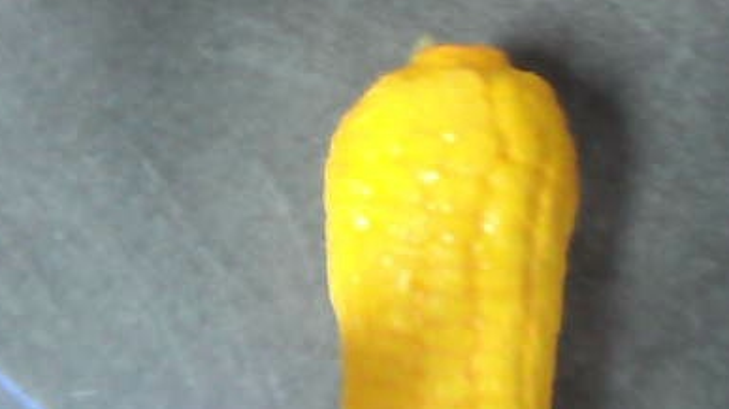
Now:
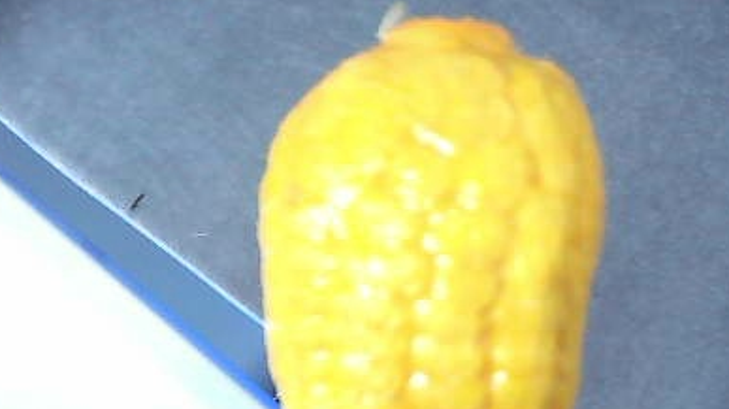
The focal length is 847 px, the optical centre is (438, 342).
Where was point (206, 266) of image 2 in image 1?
out of view
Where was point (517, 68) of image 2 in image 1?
moved
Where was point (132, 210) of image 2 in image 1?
out of view
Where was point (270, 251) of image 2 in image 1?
moved
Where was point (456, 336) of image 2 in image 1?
moved
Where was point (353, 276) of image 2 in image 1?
moved
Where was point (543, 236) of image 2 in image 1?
moved
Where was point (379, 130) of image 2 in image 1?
moved
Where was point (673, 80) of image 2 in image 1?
out of view
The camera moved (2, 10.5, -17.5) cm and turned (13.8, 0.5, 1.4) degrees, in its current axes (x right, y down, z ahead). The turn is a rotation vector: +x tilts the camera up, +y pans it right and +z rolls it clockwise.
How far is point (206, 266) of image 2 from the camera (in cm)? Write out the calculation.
Same point in image 1: out of view, so can't triangulate
Depth ~ 35.8 cm
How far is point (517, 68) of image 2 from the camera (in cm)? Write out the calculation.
Same point in image 1: it moved, so can't triangulate
Depth ~ 9.3 cm
